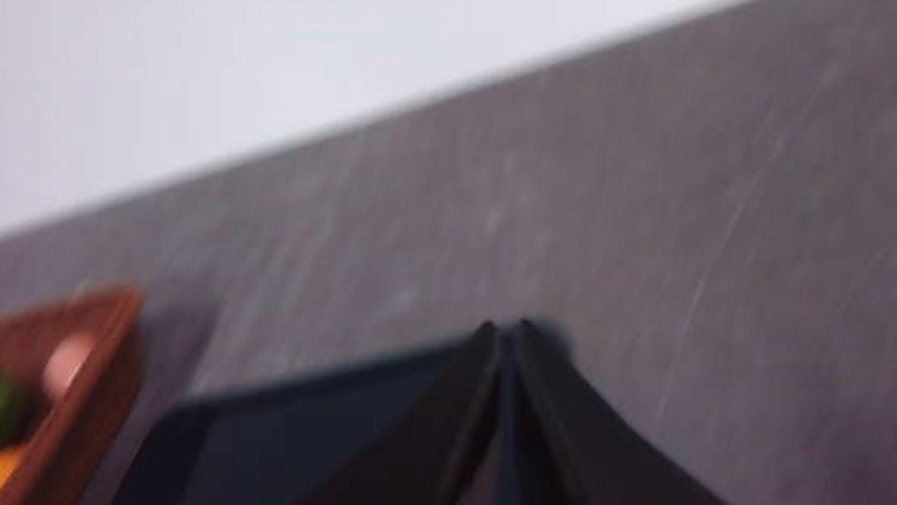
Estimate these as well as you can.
(1) What's the distance from my viewpoint to the tray located at (x=283, y=451), in m?
Solution: 0.396
(2) How far must I translate sideways so my jaws align with the tray located at (x=283, y=451), in m? Positive means right.
Solution: -0.120
(3) Should the arm shift up or down, in the image from its camera, to be aimed at the tray located at (x=283, y=451)?
Solution: down
